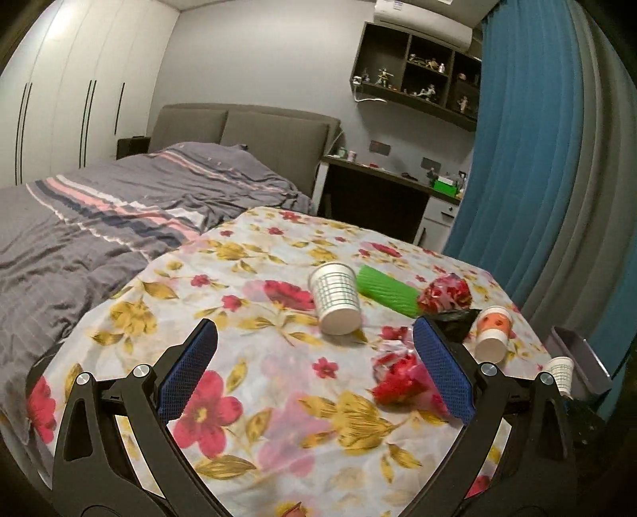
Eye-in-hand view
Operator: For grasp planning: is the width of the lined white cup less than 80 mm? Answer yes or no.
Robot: Yes.
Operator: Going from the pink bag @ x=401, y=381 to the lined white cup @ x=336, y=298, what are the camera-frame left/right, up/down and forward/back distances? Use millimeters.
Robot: Left 58 mm, up 70 mm and forward 86 mm.
